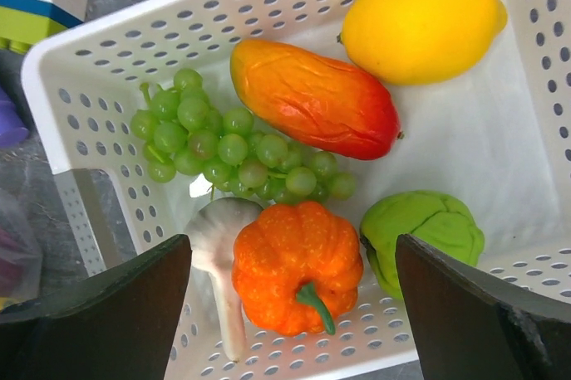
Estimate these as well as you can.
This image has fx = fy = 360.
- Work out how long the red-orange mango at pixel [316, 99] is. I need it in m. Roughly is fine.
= 0.11
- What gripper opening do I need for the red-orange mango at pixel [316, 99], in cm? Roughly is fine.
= 5
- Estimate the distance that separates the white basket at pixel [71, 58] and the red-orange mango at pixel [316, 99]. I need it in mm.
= 134
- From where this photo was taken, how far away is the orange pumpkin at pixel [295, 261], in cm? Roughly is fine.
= 20
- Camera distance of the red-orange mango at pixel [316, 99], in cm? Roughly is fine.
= 20
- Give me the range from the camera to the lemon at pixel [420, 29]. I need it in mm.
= 191
